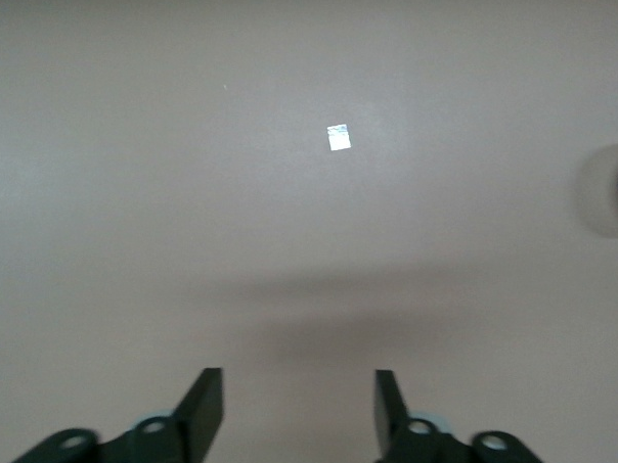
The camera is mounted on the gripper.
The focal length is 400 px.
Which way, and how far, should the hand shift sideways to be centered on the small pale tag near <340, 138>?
3.1 centimetres right, approximately.
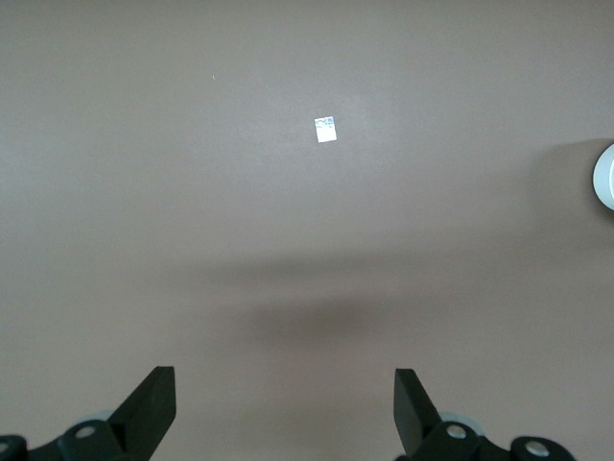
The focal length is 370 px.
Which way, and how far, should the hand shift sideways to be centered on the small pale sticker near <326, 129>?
3.2 centimetres right, approximately.
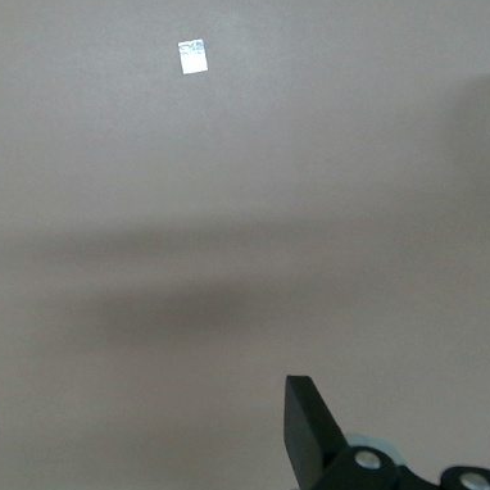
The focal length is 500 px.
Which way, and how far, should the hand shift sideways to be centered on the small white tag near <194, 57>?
3.2 centimetres right, approximately.
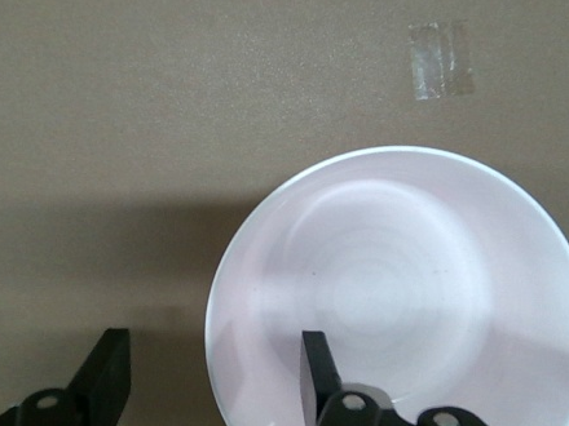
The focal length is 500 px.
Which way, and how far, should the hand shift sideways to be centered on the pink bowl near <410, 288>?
7.5 centimetres right, approximately.
